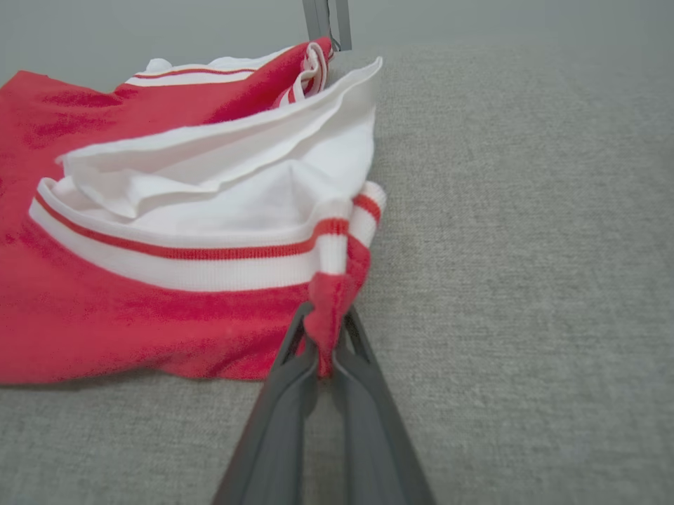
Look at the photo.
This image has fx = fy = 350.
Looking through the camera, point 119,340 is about 10.3 cm away.
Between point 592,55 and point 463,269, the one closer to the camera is point 463,269.
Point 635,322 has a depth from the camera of 9.9 cm.
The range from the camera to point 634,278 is 10.8 cm.
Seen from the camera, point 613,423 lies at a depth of 8.3 cm.
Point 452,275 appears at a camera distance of 11.5 cm.
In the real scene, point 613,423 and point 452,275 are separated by 5.6 cm, point to point.
